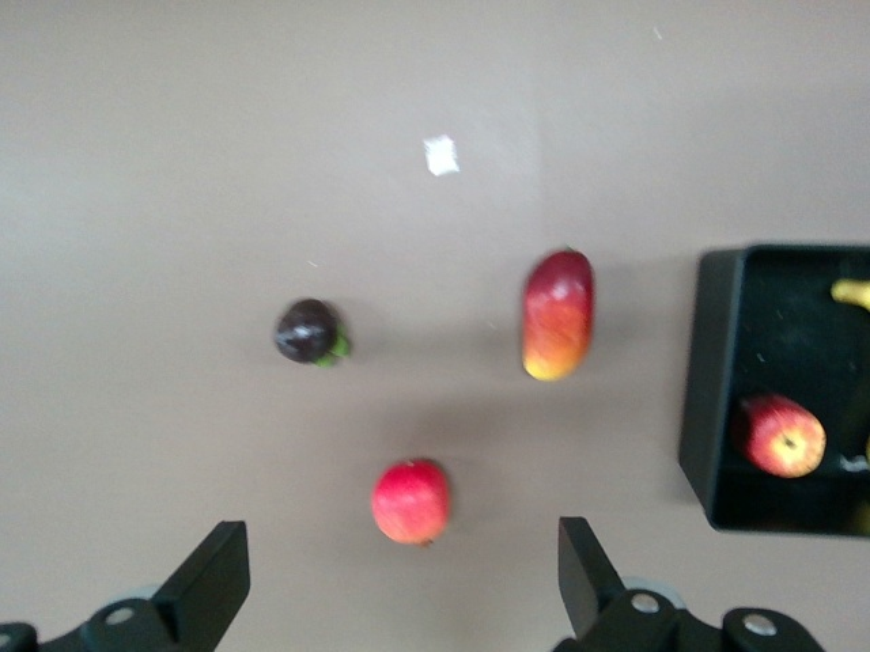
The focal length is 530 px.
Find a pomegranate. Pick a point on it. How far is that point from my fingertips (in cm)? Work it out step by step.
Where the fingertips would meet: pixel (406, 530), depth ≈ 16.4 cm
Pomegranate: pixel (412, 499), depth ≈ 48.9 cm
Forward = object depth - fingertip depth = 48.9 - 16.4 = 32.5 cm
Right of the fingertips ≈ -1.4 cm
Down from the fingertips ≈ 9.3 cm
Distance = √(forward² + right² + down²) = √(32.5² + (-1.4)² + 9.3²) = 33.8 cm
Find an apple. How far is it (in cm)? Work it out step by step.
Location: (779, 433)
Opposite edges: (761, 470), (797, 403)
Size in pixels = √((797 - 761)² + (470 - 403)²) = 76 px
Physical size ≈ 6.8 cm
Distance = focal length × physical size / size in pixels = 530 × 6.8 / 76 = 47.4 cm
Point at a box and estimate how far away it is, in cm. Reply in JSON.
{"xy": [708, 379], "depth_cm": 46.0}
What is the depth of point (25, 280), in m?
0.55
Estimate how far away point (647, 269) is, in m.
0.49
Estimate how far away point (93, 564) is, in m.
0.61
